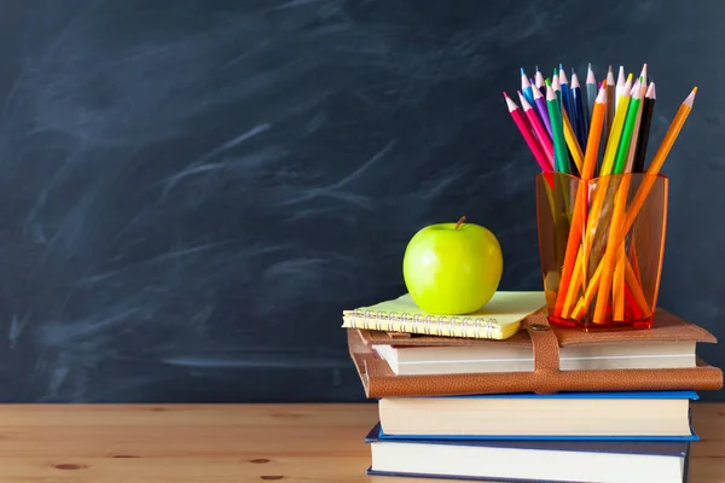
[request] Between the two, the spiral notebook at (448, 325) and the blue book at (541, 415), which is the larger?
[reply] The blue book
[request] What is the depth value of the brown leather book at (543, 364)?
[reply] 84.0 cm
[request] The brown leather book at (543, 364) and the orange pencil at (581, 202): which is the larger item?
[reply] The brown leather book
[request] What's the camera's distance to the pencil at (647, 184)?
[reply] 87.6 cm
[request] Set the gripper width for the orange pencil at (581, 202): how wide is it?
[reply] 0.7 cm
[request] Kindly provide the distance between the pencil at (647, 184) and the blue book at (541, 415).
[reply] 17.6 cm
